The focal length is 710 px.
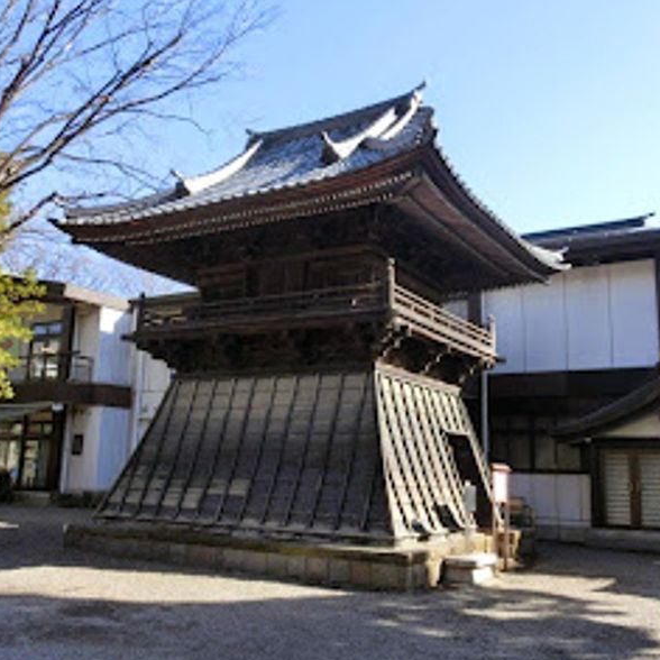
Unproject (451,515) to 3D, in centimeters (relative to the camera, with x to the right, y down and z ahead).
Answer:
(226, 344, 1323)

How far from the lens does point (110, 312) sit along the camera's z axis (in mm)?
27259

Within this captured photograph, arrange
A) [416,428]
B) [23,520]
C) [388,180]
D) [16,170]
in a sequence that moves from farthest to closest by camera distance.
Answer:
[23,520]
[416,428]
[388,180]
[16,170]

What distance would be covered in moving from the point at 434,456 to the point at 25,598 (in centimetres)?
772

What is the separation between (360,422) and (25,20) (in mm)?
7949

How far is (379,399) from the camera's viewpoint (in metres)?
12.7

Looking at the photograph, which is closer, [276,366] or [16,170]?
[16,170]

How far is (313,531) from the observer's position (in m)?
11.9

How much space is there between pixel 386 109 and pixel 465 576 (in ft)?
37.2

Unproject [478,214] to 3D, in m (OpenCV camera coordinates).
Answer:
(2.74, -2.12, 13.15)

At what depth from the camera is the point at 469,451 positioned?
15968 millimetres

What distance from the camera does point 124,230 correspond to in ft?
47.2

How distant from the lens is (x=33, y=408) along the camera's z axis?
25.7 metres

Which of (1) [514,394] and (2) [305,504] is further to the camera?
(1) [514,394]

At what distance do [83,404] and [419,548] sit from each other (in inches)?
711

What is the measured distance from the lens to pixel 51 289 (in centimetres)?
2493

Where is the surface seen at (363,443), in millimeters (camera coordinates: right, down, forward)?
(579, 1989, 12466)

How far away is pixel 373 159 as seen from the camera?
39.5ft

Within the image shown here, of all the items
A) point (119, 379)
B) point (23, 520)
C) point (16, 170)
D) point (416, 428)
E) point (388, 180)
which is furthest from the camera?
point (119, 379)

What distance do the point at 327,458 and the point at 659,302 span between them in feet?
36.3

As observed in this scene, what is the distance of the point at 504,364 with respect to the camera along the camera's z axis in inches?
821

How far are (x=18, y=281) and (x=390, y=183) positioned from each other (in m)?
9.89
